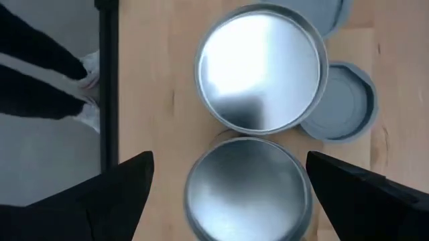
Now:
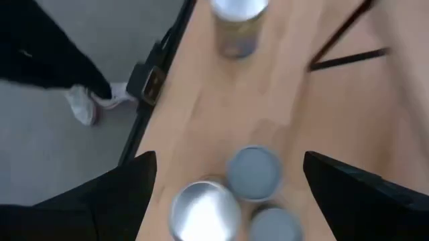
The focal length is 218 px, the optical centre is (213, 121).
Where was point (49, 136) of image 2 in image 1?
[41, 139]
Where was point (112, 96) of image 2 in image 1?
[87, 72]
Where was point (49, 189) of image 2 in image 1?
[66, 188]
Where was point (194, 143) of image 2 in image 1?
[191, 16]
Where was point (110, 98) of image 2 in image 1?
[85, 75]
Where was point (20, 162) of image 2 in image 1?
[24, 173]
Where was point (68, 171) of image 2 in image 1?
[76, 165]
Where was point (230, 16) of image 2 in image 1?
out of view
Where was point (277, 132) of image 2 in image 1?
out of view
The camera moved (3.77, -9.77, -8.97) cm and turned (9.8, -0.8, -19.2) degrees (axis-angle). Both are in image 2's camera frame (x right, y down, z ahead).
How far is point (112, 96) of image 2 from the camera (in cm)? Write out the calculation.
Same point in image 1: (87, 72)
Lens distortion: small
Corrected for the turn = (87, 72) rotated by (-9.8, 0.8, 19.2) degrees = (112, 73)
Disparity in y = 73 - 96 = -23 px
Pixels from centre = 73 - 121 = -48 px
Depth = (focal length · move down - pixels from centre · move ahead) / disparity = (218 · (-9.77) - (-48) · (-8.97)) / (-23) = (-2129.86 - 430.56) / (-23) = -2560.42 / (-23) = 111.3 cm
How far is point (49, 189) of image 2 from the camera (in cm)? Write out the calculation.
Same point in image 1: (66, 188)
Lens distortion: small
Corrected for the turn = (66, 188) rotated by (-9.8, 0.8, 19.2) degrees = (43, 174)
Disparity in y = 174 - 189 = -15 px
Pixels from centre = 174 - 121 = 53 px
Depth = (focal length · move down - pixels from centre · move ahead) / disparity = (218 · (-9.77) - 53 · (-8.97)) / (-15) = (-2129.86 - (-475.41)) / (-15) = -1654.45 / (-15) = 110.3 cm
